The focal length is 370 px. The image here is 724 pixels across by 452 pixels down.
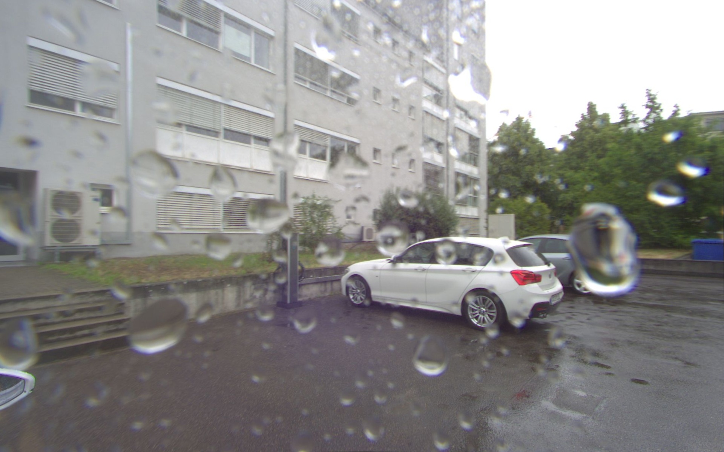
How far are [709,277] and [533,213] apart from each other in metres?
12.3

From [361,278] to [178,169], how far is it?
24.5ft

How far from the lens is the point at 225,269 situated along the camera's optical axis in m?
8.02

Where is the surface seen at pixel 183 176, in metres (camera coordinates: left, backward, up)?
(5.62, -11.62, 1.72)

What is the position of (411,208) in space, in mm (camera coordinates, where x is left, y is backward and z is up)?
(-1829, -13882, 883)

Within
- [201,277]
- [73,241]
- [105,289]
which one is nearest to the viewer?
[105,289]

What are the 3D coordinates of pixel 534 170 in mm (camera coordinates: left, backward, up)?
(-16475, -35398, 5730)

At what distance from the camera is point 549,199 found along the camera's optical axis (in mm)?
36990

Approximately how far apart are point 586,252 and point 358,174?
36.7 feet

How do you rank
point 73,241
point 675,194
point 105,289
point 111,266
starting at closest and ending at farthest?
point 105,289 → point 111,266 → point 73,241 → point 675,194

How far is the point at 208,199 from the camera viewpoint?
487 inches

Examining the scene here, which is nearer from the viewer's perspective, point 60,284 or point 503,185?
point 60,284

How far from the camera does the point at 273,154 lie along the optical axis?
1440cm

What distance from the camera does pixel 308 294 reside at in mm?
8395

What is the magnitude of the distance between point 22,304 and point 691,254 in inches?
883

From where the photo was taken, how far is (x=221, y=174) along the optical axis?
41.4 feet

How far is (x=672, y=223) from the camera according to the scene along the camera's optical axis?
62.7ft

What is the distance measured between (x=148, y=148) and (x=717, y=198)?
25.2m

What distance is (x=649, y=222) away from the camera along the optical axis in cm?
1946

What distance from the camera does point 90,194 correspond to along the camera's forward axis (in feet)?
30.5

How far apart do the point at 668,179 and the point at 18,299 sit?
81.0 feet

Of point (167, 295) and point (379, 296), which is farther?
point (379, 296)

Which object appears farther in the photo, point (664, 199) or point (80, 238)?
point (664, 199)
